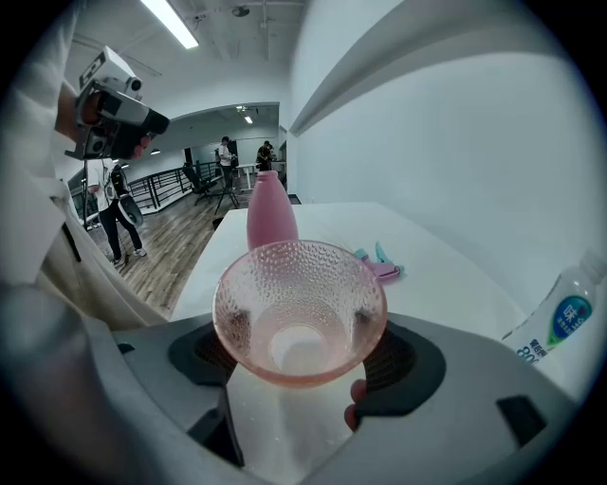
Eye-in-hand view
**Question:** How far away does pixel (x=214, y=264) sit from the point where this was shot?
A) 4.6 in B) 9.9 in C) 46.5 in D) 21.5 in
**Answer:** B

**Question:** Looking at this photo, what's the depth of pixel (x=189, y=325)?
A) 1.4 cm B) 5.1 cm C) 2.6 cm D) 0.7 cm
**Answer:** B

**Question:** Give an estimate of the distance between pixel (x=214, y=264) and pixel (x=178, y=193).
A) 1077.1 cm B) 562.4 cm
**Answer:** B

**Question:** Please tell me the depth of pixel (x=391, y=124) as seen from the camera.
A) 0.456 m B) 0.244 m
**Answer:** A

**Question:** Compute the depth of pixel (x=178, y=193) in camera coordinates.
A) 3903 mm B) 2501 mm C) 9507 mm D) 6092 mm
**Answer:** A

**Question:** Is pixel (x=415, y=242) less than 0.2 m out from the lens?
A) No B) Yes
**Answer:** A

